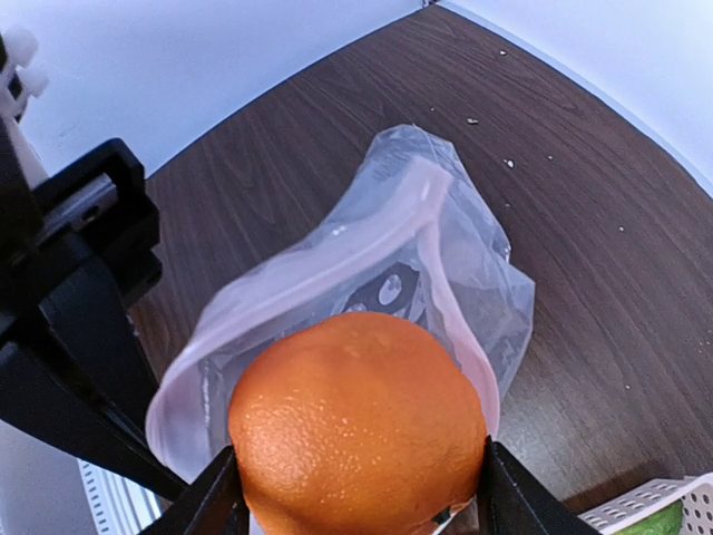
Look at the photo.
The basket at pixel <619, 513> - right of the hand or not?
yes
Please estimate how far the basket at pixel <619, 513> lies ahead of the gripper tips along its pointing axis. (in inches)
approximately 1.4 in
